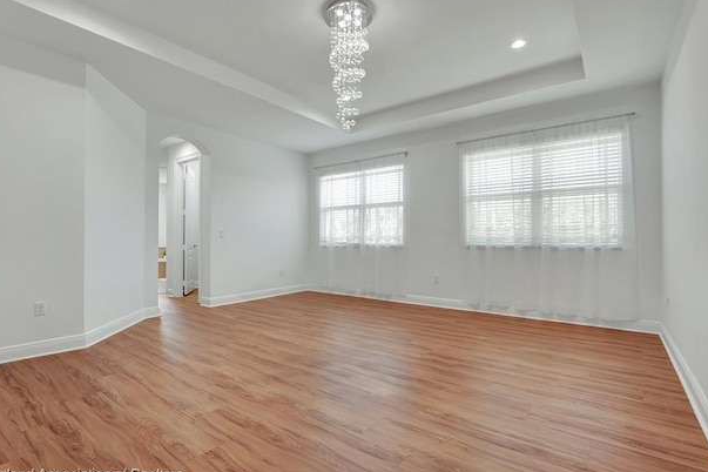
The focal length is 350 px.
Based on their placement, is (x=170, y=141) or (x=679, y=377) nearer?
(x=679, y=377)

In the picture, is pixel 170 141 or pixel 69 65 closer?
pixel 69 65

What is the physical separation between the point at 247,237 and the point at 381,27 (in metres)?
3.95

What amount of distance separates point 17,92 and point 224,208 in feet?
9.50

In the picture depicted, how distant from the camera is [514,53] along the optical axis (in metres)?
3.59

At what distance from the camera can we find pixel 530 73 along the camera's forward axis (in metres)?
4.04

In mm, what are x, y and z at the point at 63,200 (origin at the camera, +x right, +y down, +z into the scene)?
(-2648, -326, 3157)

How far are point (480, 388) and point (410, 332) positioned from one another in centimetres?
149

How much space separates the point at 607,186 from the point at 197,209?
636cm

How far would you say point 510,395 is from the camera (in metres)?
2.33

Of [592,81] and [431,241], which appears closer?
[592,81]

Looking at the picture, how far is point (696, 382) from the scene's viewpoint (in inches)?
87.2

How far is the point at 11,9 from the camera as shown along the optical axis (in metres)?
2.48

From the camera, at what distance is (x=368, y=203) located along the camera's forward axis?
20.2ft

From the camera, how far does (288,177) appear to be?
22.0 ft

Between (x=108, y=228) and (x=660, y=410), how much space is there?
4.85 m

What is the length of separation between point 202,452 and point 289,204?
533 centimetres

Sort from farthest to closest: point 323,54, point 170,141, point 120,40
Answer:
point 170,141 → point 323,54 → point 120,40

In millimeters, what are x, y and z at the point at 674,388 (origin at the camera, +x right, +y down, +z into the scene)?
(2170, 1032, 2447)

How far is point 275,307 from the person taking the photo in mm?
5326

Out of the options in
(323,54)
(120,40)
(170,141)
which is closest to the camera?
(120,40)

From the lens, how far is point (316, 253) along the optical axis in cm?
696

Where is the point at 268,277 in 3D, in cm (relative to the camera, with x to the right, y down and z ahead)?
(-154, 75, 627)
